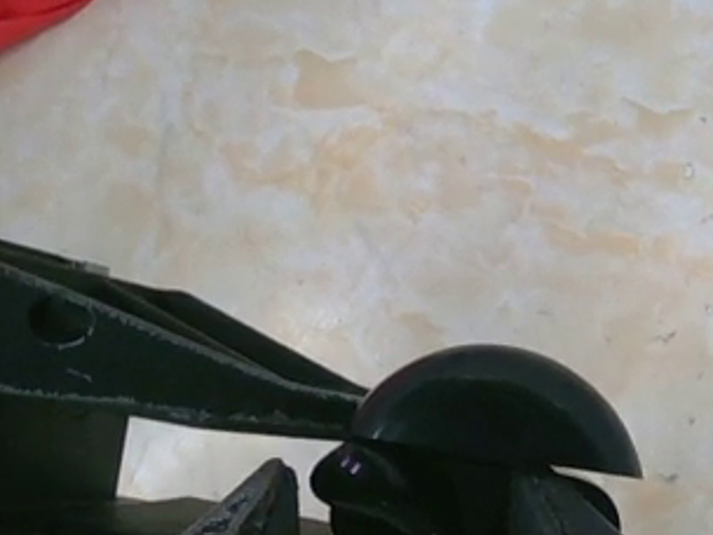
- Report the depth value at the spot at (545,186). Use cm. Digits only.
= 38.1
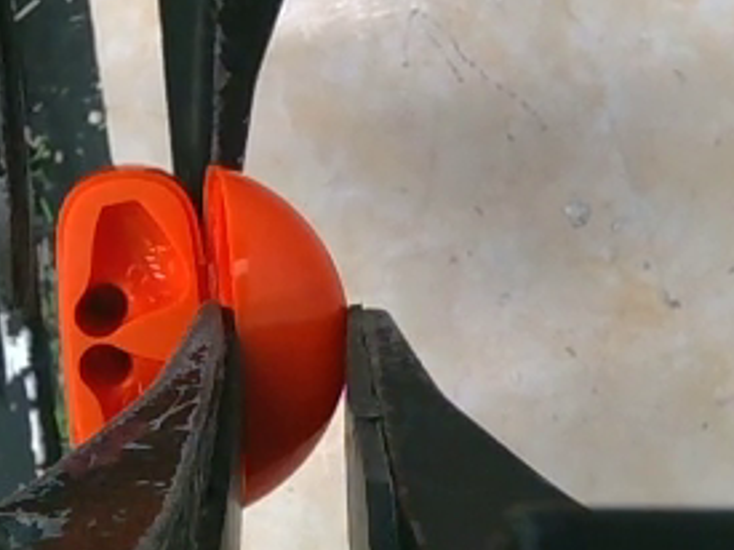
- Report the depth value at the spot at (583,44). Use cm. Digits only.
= 37.6
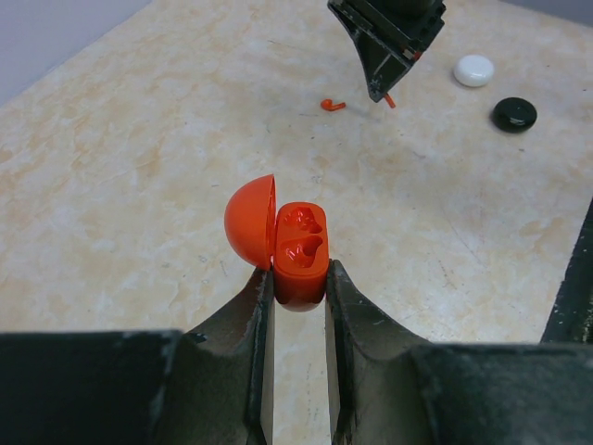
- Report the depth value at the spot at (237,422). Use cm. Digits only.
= 6.4
